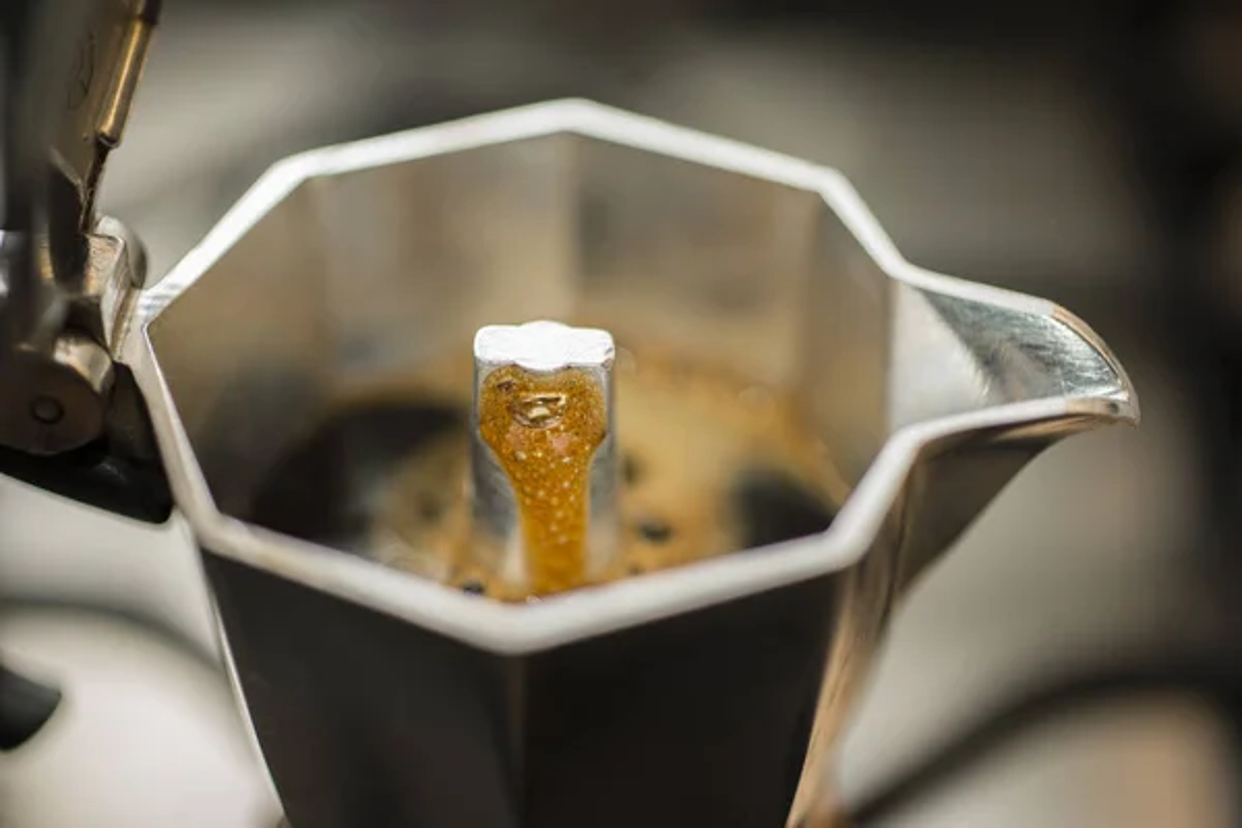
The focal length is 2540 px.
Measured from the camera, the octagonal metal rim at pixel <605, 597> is 21.5 centimetres away.
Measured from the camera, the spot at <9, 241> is 22.7 centimetres away.
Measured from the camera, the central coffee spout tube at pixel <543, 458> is 26.6 centimetres away.
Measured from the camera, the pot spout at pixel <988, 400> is 24.5 centimetres away.
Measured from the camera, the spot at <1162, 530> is 31.6 centimetres away.
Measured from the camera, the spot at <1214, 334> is 34.0 centimetres away.
